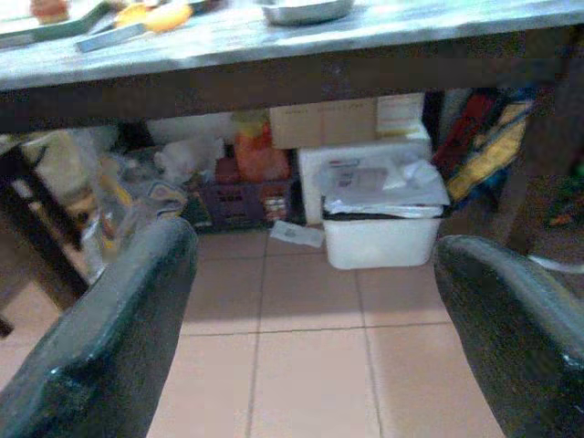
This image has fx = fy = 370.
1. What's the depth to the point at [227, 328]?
Depth: 99.0 centimetres.
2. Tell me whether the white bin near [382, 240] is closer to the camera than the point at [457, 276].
No
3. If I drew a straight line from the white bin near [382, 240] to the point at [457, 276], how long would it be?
Close to 92.2 centimetres.
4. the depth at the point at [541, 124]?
Somewhere near 58.3 centimetres.
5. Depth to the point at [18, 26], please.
It's roughly 66.8 centimetres from the lens.
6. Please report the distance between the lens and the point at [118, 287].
It's 6.7 centimetres away.
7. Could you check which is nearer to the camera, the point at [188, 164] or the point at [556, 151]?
the point at [556, 151]
